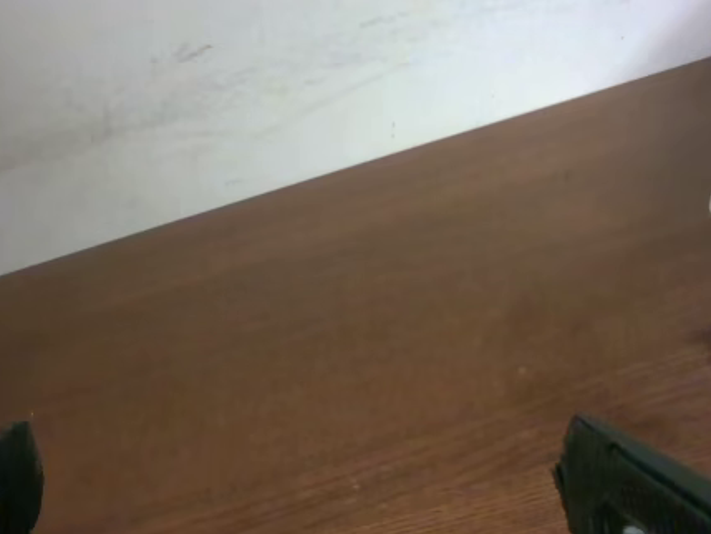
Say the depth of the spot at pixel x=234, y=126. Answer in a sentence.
The spot at pixel x=234, y=126 has a depth from the camera of 57.4 cm.
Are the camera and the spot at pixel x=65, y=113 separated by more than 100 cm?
No.
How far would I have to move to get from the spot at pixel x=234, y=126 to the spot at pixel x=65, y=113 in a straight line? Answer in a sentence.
The spot at pixel x=234, y=126 and the spot at pixel x=65, y=113 are 17.6 cm apart.
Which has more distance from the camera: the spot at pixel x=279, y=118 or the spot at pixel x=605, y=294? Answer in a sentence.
Comparing the spot at pixel x=279, y=118 and the spot at pixel x=605, y=294, the more distant object is the spot at pixel x=279, y=118.
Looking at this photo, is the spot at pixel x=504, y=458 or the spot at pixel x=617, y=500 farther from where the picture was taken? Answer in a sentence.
In terms of distance to the camera, between the spot at pixel x=504, y=458 and the spot at pixel x=617, y=500 the larger belongs to the spot at pixel x=504, y=458.
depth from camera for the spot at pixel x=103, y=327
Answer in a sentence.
Seen from the camera, the spot at pixel x=103, y=327 lies at a depth of 46.3 cm.
